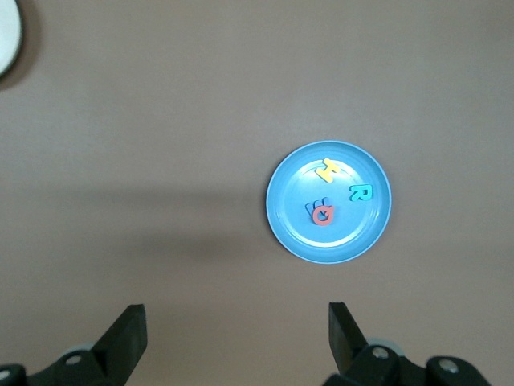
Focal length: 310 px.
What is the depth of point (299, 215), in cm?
51.3
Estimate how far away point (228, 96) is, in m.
0.503
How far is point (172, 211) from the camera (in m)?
0.522
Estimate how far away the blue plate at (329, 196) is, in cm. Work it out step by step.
Real size: about 19.7 cm
Edge pixels: (267, 202), (391, 202)
Size in pixels = 391 - 267 = 124 px
Depth = focal length * real size / size in pixels = 310 * 19.7 / 124 = 49.2 cm
